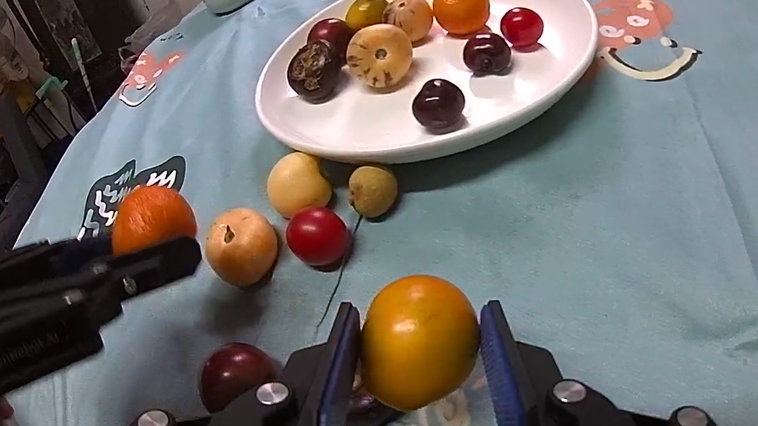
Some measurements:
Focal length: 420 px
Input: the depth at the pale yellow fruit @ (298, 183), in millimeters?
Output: It's 226 millimeters away.
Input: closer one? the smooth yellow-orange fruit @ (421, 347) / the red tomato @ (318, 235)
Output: That's the smooth yellow-orange fruit.
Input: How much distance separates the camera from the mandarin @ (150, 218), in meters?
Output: Somewhere near 0.148 meters.
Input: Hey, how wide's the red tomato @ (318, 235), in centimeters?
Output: Close to 3.5 centimeters.
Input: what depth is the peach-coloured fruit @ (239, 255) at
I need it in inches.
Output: Roughly 8.2 inches from the viewpoint.
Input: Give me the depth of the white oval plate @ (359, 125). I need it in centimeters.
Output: About 27.5 centimeters.
